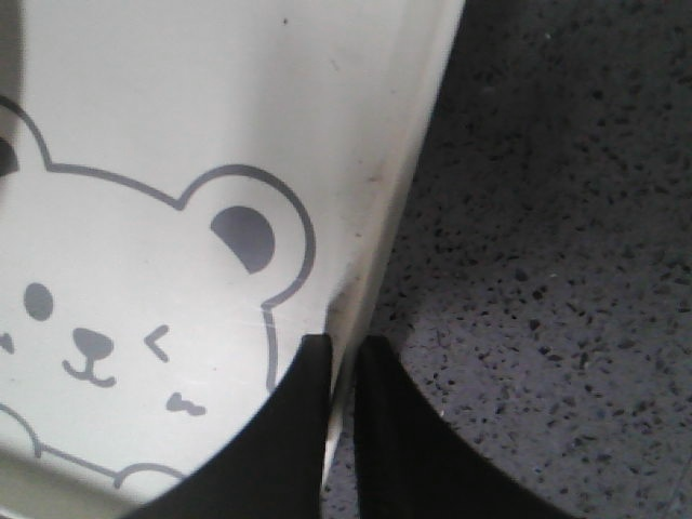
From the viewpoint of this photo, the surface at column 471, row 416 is 152 millimetres away.
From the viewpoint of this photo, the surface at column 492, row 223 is 140 millimetres away.
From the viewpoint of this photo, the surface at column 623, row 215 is 132 millimetres away.
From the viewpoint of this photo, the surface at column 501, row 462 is 149 millimetres away.
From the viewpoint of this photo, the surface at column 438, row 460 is 72 millimetres away.
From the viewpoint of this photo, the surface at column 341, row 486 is 166 millimetres away.
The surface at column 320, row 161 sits 143 millimetres from the camera.
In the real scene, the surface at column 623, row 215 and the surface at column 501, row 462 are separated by 74 millimetres, point to point.
